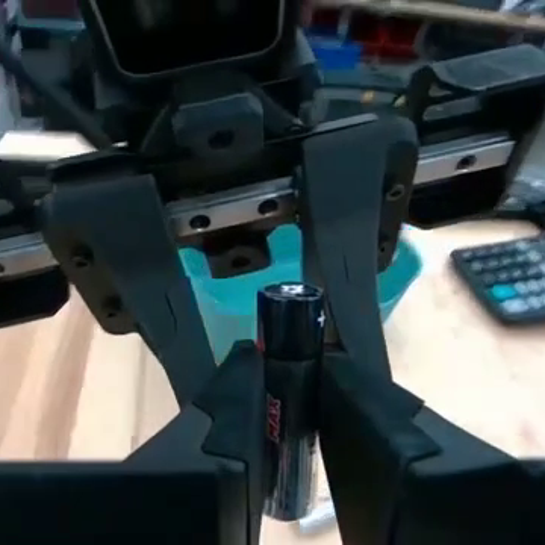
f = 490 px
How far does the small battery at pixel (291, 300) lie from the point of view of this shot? 9.3 cm.
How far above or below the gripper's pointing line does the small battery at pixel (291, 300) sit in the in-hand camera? Up: 1.9 cm.
